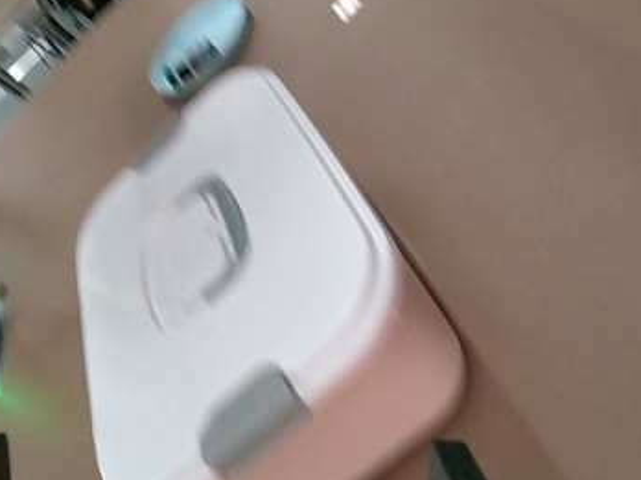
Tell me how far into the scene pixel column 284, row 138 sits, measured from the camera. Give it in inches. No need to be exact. Around 19 inches
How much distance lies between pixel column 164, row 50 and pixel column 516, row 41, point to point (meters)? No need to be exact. Around 0.61 meters
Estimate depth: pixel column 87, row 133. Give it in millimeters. Around 1138 millimeters
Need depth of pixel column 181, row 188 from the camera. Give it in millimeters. Around 527 millimeters
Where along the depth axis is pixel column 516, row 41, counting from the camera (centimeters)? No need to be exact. Around 63 centimeters
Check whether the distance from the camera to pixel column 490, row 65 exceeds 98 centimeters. Nope
